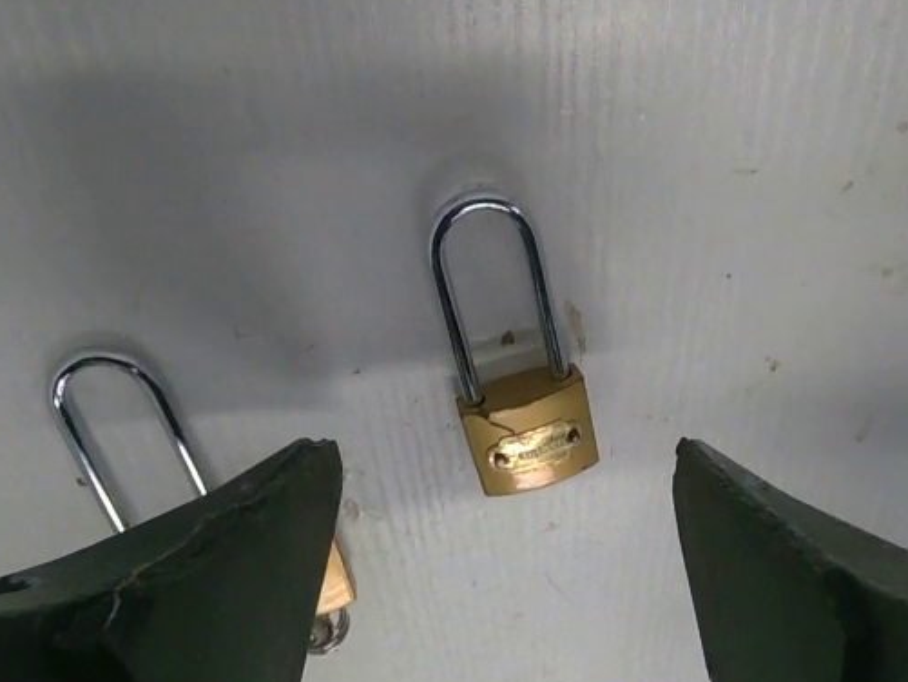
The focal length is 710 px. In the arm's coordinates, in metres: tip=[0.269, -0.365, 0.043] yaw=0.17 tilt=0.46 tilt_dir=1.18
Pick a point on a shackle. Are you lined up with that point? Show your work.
Shackle: pixel (468, 205)
Where the gripper would land: (489, 418)
Offset right in the picture ≈ -0.001 m
Offset up in the picture ≈ 0.047 m
Picture right, in the arm's axes = (cos(yaw), sin(yaw)) = (cos(0.17), sin(0.17)) = (0.986, 0.169)
Picture up, in the arm's axes = (-sin(yaw), cos(yaw)) = (-0.169, 0.986)
Move = offset right × picture right + offset up × picture up = -0.001 × (0.986, 0.169) + 0.047 × (-0.169, 0.986) = (-0.009, 0.046) m
Target = tip + move = (0.269, -0.365) + (-0.009, 0.046) = (0.260, -0.319) m
Length of the move = √((-0.009)² + 0.046²) = 0.047 m
Lined up (within 0.02 m)? 0.047 ≥ 0.02, so no
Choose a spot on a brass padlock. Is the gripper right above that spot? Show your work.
Brass padlock: pixel (528, 423)
Where the gripper would land: (489, 418)
Offset right in the picture ≈ 0.009 m
Offset up in the picture ≈ -0.002 m
Picture right, in the arm's axes = (cos(yaw), sin(yaw)) = (cos(0.17), sin(0.17)) = (0.986, 0.169)
Picture up, in the arm's axes = (-sin(yaw), cos(yaw)) = (-0.169, 0.986)
Move = offset right × picture right + offset up × picture up = 0.009 × (0.986, 0.169) + (-0.002) × (-0.169, 0.986) = (0.009, 0.000) m
Target = tip + move = (0.269, -0.365) + (0.009, 0.000) = (0.278, -0.365) m
Length of the move = √(0.009² + 0.000²) = 0.009 m
Lined up (within 0.02 m)? 0.009 < 0.02, so yes
